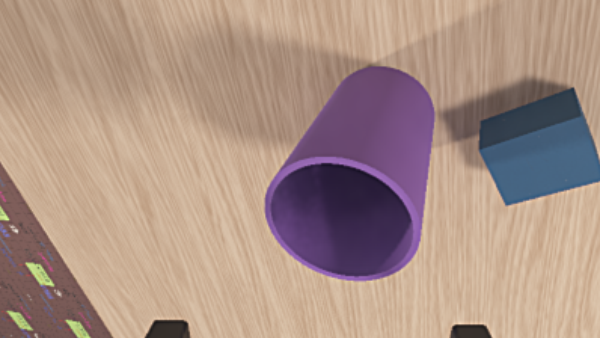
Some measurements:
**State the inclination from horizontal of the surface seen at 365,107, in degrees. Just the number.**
87

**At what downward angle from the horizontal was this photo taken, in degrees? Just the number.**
50

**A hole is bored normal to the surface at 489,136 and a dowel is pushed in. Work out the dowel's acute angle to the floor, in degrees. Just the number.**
0

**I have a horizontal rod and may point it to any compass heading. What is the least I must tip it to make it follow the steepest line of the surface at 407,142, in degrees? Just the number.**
87

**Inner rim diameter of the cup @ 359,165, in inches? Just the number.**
1.9

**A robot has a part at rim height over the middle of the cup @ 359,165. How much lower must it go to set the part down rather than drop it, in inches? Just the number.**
2.9

